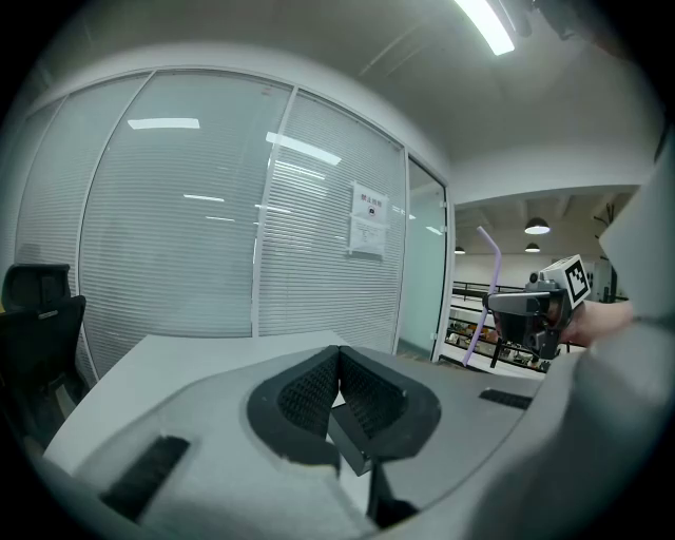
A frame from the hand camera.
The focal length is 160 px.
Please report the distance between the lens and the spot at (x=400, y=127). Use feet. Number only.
4.2

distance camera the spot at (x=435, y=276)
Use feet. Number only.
5.6

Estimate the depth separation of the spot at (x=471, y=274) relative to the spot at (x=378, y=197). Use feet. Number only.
14.3

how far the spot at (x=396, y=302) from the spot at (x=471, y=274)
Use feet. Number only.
21.7

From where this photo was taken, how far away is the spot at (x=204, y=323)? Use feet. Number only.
2.0

